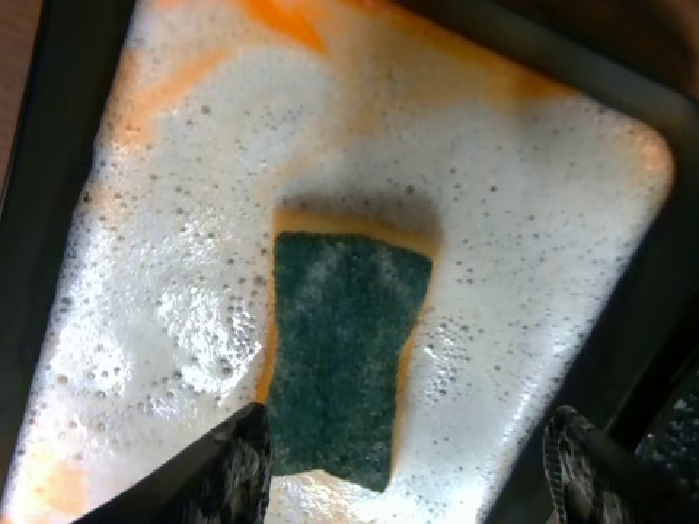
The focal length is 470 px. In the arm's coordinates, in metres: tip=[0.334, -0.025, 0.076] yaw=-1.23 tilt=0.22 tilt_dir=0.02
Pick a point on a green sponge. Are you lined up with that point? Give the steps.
Green sponge: pixel (351, 278)
Spot straight below the gripper: (392, 311)
Gap right in the picture ~ -0.014 m
Gap up in the picture ~ 0.012 m
Picture right, in the arm's axes = (cos(yaw), sin(yaw)) = (cos(-1.23), sin(-1.23)) = (0.334, -0.942)
Picture up, in the arm's axes = (-sin(yaw), cos(yaw)) = (0.942, 0.334)
Move = gap right * picture right + gap up * picture up = -0.014 * (0.334, -0.942) + 0.012 * (0.942, 0.334) = (0.007, 0.017) m
Target = tip + move = (0.334, -0.025) + (0.007, 0.017) = (0.341, -0.008) m
Distance to move = sqrt(0.007**2 + 0.017**2) = 0.018 m
Lined up (within 0.02 m)? 0.018 < 0.02, so yes
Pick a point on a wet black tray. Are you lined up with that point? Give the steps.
Wet black tray: pixel (82, 24)
Spot straight below the gripper: (392, 311)
Gap right in the picture ~ -0.094 m
Gap up in the picture ~ 0.091 m
Picture right, in the arm's axes = (cos(yaw), sin(yaw)) = (cos(-1.23), sin(-1.23)) = (0.334, -0.942)
Picture up, in the arm's axes = (-sin(yaw), cos(yaw)) = (0.942, 0.334)
Move = gap right * picture right + gap up * picture up = -0.094 * (0.334, -0.942) + 0.091 * (0.942, 0.334) = (0.054, 0.119) m
Target = tip + move = (0.334, -0.025) + (0.054, 0.119) = (0.388, 0.094) m
Distance to move = sqrt(0.054**2 + 0.119**2) = 0.131 m
Lined up (within 0.02 m)? 0.131 >= 0.02, so no
